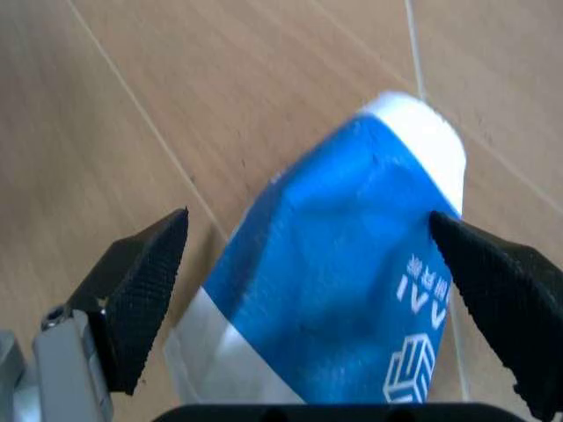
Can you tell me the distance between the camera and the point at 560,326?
0.225ft

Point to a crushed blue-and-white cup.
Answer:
(352, 281)

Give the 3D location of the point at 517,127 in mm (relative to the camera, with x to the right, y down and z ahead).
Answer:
(161, -44, 190)

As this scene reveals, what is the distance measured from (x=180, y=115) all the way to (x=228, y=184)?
0.060 meters

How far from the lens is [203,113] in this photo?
21.0cm

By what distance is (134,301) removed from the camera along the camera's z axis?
8.1cm

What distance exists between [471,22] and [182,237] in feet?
0.818

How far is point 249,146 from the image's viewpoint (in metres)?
0.199

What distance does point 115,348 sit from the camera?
0.237 feet

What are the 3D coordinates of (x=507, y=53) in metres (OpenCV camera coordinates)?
(0.170, -0.090, 0.210)

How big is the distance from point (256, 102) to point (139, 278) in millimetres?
150

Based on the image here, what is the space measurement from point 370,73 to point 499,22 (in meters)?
0.109

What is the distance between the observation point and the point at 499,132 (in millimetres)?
190

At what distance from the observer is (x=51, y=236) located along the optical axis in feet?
0.615

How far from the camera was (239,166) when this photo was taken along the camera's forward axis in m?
0.195

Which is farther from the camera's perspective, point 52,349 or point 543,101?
point 543,101

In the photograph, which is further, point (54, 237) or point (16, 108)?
point (16, 108)

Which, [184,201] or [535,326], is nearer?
[535,326]
